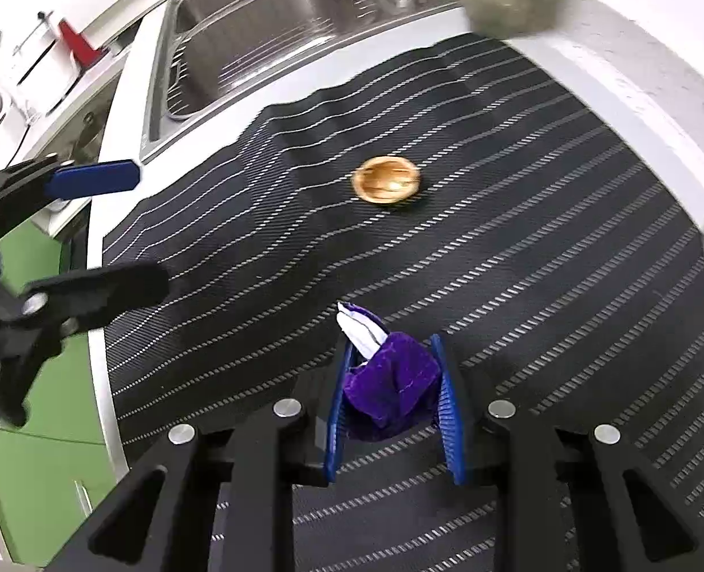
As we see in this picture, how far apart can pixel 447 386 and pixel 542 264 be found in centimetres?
12.2

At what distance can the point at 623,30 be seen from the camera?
162 mm

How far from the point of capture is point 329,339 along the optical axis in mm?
194

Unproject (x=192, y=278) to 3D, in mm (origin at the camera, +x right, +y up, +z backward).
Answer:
(-115, 3, -236)

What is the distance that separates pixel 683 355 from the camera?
0.131 metres

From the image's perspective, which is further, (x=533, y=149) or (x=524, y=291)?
(x=533, y=149)

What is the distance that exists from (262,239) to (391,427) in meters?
0.168

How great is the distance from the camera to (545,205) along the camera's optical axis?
184 mm

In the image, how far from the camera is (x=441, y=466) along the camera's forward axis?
0.156 m

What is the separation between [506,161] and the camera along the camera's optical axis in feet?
0.658

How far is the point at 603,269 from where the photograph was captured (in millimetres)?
163

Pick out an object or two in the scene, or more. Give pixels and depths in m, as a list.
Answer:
- crumpled purple-and-white wrapper (391, 383): 0.093 m

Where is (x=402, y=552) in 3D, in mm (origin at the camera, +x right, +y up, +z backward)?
(21, -142, -145)

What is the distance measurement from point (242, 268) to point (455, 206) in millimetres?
142

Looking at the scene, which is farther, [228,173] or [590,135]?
[228,173]

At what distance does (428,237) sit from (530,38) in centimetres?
24.0

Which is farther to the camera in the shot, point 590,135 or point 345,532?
point 590,135

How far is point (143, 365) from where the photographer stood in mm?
226
